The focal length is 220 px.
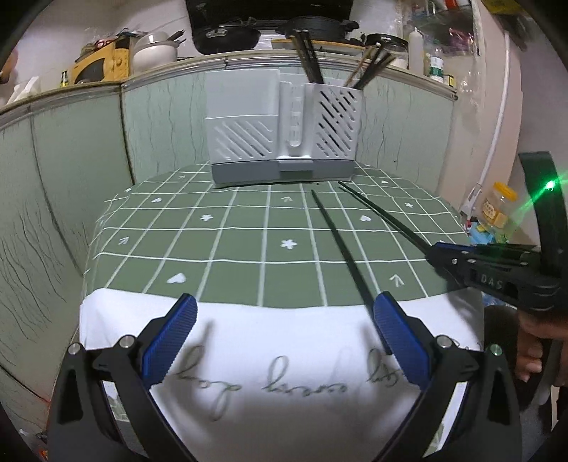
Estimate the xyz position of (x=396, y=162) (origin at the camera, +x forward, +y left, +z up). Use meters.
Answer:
(0.730, -0.431, 0.285)

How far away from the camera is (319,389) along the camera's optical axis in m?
0.10

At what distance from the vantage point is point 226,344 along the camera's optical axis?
12.6cm

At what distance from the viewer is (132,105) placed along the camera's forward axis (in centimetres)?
58.0

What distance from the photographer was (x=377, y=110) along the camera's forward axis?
0.62 metres

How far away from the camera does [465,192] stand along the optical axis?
622mm

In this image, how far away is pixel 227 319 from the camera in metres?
0.14

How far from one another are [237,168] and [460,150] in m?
0.86

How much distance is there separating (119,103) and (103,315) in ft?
2.90

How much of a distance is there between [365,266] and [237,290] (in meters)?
0.12

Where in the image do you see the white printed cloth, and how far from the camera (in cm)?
[284, 338], 13.4 cm

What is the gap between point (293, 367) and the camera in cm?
11.7

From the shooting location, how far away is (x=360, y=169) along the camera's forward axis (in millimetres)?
438

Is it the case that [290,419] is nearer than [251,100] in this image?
Yes

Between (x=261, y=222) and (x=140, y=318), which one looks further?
(x=261, y=222)

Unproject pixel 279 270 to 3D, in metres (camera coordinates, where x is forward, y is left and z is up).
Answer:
(0.186, 0.004, -0.029)

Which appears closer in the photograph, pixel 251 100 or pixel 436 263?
pixel 436 263

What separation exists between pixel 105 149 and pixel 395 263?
0.92m
